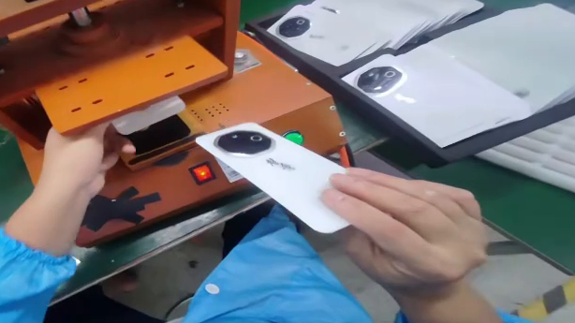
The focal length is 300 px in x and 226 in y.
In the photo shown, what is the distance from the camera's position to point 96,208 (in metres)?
0.292

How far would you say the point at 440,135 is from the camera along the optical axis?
19.51 inches

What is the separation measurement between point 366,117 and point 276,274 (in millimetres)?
344

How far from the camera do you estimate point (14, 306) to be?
0.526ft

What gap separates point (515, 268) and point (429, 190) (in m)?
1.134

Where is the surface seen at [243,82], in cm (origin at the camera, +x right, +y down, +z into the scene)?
(-5.3, -13.5, 40.2)

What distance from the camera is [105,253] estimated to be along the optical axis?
1.104 feet

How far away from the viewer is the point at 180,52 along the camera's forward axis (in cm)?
26.2

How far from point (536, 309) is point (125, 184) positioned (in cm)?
134.0

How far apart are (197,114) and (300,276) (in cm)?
39.2

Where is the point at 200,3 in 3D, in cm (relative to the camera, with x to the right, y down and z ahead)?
(-8.3, -21.7, 30.5)

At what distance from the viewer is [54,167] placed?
7.87 inches

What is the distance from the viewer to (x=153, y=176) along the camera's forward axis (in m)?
0.317

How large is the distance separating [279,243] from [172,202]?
11.75 inches

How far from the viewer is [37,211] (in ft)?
0.625

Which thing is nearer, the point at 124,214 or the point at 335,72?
the point at 124,214

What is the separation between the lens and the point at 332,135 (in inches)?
16.91

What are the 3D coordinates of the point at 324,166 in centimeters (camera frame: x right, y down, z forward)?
(2.7, 0.6, 29.7)

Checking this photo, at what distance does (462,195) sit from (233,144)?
0.549 ft
